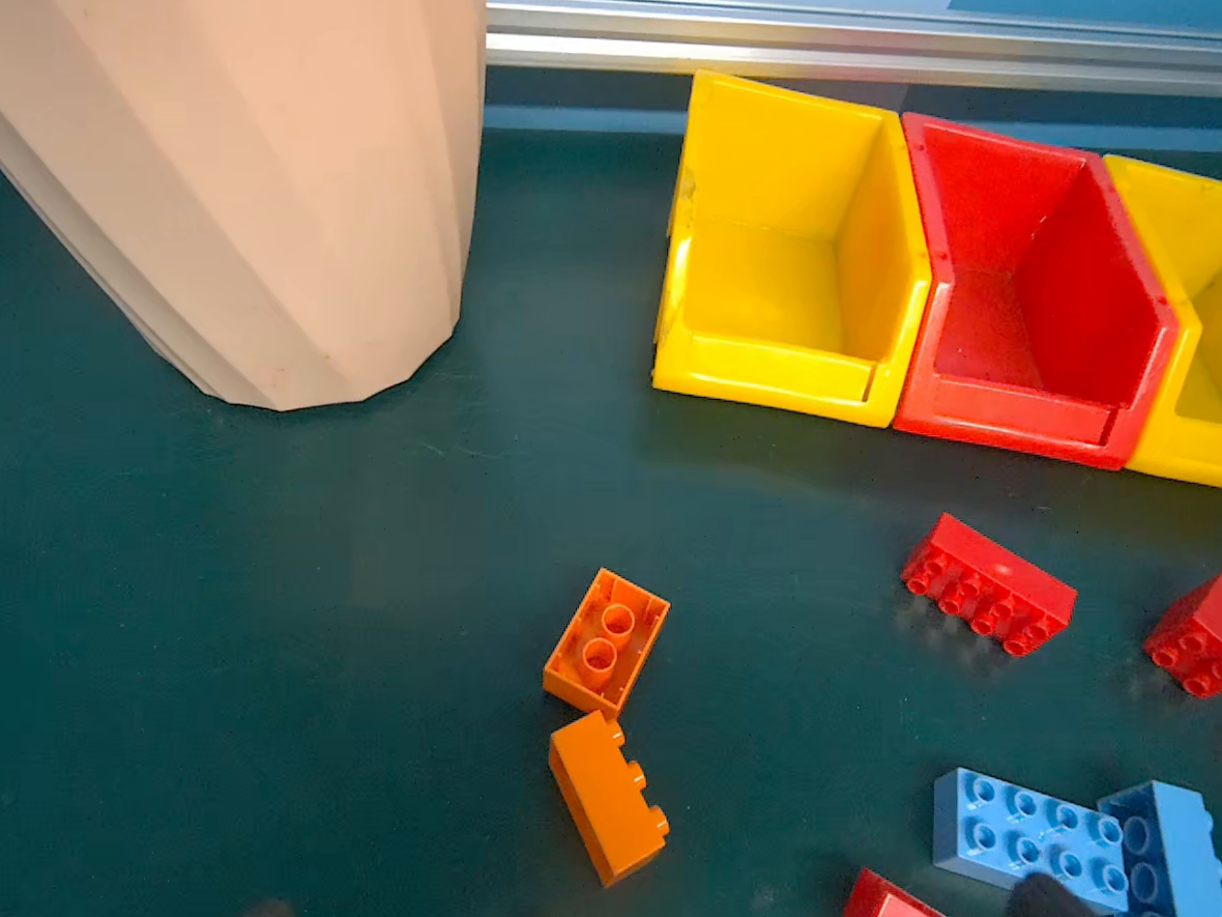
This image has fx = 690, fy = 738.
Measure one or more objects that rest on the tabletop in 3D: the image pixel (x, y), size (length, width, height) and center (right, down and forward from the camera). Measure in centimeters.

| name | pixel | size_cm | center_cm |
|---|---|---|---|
| orange toy brick | [597, 662] | [5.1, 3.2, 2.3] | [-0.3, 7.3, 27.4] |

